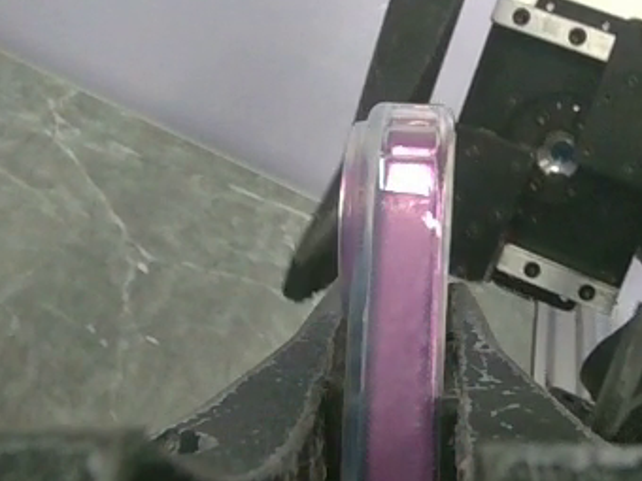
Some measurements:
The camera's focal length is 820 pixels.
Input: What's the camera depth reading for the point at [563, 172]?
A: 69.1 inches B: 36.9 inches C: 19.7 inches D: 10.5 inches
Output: D: 10.5 inches
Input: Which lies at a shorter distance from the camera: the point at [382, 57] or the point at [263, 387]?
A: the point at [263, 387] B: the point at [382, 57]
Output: A: the point at [263, 387]
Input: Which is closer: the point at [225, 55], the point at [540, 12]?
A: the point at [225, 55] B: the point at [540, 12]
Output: B: the point at [540, 12]
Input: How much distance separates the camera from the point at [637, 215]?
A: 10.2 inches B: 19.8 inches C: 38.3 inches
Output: A: 10.2 inches
